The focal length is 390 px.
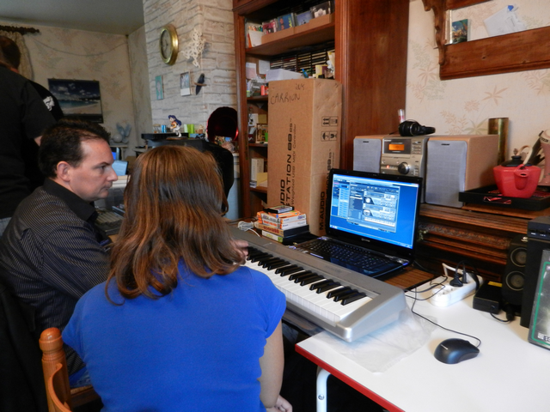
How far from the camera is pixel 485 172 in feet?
4.87

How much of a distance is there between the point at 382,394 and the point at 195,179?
0.60 metres

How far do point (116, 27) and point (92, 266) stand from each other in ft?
18.5

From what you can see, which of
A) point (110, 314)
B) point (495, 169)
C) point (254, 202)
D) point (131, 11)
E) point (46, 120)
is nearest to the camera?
point (110, 314)

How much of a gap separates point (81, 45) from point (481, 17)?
594 cm

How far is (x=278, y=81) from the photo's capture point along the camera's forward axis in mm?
1931

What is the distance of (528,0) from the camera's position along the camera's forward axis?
150 centimetres

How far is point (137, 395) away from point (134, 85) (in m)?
6.31

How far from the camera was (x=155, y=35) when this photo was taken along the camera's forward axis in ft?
11.8

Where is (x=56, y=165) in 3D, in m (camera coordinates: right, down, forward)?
(-0.75, -0.14, 1.32)

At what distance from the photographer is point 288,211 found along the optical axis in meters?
1.81

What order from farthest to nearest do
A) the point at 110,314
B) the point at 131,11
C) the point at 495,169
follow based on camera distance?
the point at 131,11 > the point at 495,169 > the point at 110,314

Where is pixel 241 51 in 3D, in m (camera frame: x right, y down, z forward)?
(-0.21, -0.98, 2.44)

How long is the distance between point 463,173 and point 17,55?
5.46 meters

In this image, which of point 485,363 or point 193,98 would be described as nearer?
point 485,363

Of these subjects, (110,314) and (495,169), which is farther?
(495,169)

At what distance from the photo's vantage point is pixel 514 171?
1249mm

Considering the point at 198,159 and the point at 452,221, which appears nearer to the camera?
the point at 198,159

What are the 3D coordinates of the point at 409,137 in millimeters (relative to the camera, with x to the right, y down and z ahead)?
(535, -272, 1536)

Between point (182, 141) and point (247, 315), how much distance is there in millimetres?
1577

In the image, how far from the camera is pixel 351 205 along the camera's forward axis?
1.57 metres

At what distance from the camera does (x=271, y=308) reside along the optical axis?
0.82 meters

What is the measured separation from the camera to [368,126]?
190 cm
